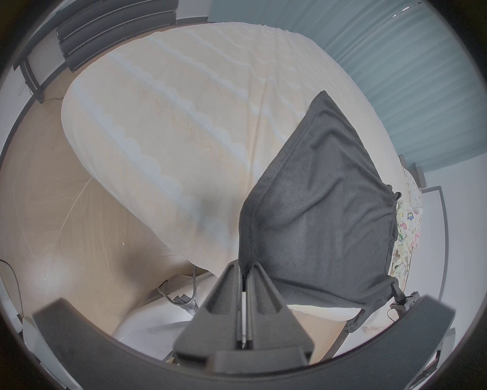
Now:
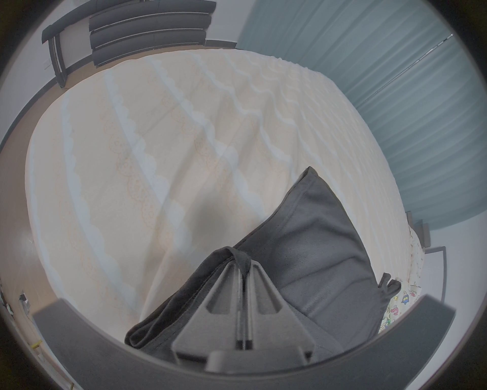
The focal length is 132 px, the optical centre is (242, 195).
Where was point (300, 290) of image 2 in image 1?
[331, 158]
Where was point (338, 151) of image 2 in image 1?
[327, 89]
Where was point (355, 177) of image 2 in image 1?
[344, 107]
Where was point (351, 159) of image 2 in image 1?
[338, 95]
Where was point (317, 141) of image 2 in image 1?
[311, 81]
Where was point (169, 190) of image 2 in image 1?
[245, 95]
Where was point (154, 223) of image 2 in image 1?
[244, 110]
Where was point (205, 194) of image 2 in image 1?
[265, 99]
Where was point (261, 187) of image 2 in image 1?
[290, 99]
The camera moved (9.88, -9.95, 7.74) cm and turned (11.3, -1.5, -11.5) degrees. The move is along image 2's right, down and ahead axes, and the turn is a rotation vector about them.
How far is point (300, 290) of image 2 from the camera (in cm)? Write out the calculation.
Match in image 1: (331, 158)
Lens distortion: too large to triangulate
Depth ~ 12.1 cm
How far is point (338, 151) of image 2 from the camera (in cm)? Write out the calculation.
Match in image 1: (327, 89)
Lens distortion: too large to triangulate
Depth ~ 25.0 cm
